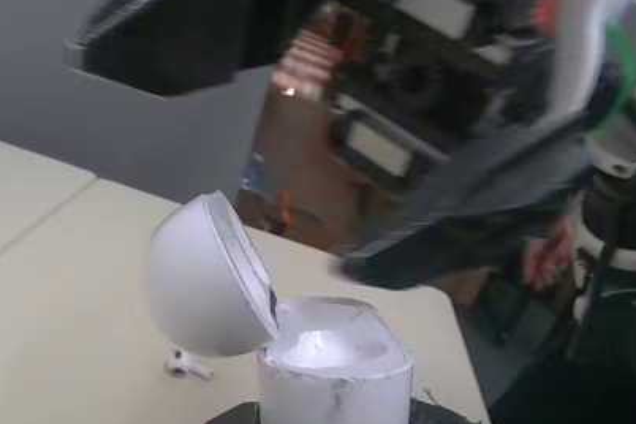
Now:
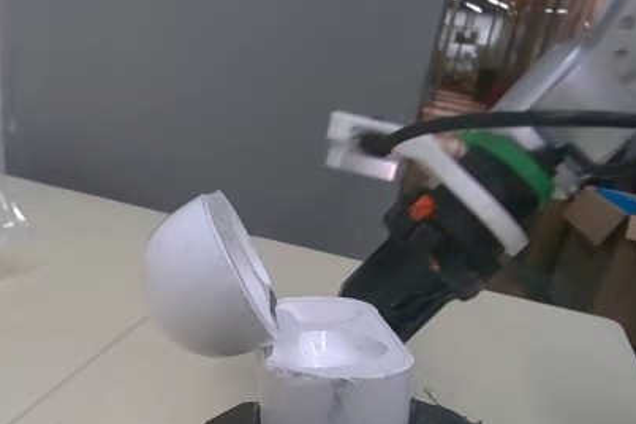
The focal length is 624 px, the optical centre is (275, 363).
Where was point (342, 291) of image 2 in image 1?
hidden
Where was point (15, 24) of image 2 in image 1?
out of view
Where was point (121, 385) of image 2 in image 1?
out of view
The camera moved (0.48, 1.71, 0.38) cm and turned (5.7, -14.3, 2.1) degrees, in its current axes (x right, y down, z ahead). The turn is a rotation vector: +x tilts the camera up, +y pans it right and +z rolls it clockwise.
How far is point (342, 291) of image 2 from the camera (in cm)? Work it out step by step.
Same point in image 1: hidden, so can't triangulate
Depth by eye ≈ 32.3 cm
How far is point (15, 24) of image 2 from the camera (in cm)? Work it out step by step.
Same point in image 1: out of view, so can't triangulate
Depth by eye ≈ 74.3 cm
